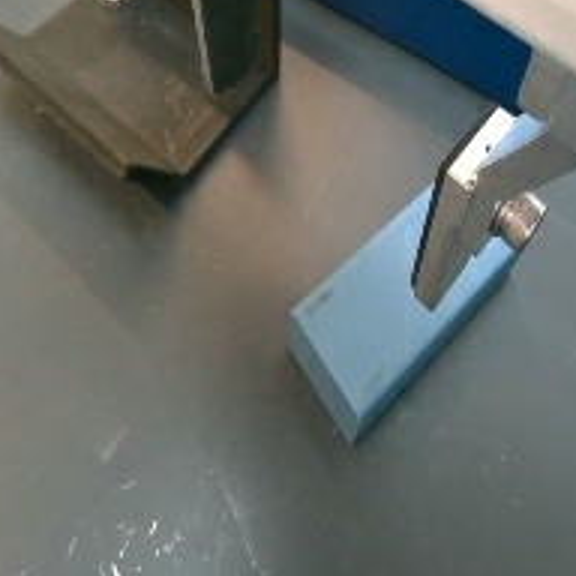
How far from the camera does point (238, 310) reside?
0.20 m

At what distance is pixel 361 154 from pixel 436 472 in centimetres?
12.0

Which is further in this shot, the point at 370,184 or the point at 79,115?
the point at 370,184

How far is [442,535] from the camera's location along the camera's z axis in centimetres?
17.3

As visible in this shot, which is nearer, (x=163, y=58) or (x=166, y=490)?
(x=166, y=490)

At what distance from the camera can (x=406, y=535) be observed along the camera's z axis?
172 millimetres

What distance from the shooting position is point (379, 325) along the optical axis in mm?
174

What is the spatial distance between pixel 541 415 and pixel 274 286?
0.12 metres

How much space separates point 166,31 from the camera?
258 millimetres

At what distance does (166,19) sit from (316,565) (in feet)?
0.74

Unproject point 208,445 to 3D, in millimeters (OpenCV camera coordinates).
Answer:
(-30, 45, 183)

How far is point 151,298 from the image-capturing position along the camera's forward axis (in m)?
0.20

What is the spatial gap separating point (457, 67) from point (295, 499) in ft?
0.64

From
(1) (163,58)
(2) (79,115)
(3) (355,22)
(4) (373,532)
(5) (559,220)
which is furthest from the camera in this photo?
(3) (355,22)

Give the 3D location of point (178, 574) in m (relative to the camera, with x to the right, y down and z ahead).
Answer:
(-0.038, 0.074, 0.167)

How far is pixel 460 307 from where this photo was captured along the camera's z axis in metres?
0.18

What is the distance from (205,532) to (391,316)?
89 mm

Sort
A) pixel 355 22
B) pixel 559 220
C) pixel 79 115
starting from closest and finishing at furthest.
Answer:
pixel 79 115 → pixel 559 220 → pixel 355 22

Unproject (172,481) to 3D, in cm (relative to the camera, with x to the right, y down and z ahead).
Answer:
(-4.3, 5.4, 17.8)

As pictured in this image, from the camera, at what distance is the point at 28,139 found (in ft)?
0.77

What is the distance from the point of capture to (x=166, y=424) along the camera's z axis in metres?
0.19

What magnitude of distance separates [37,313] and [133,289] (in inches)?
1.58

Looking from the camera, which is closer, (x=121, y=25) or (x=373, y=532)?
(x=373, y=532)
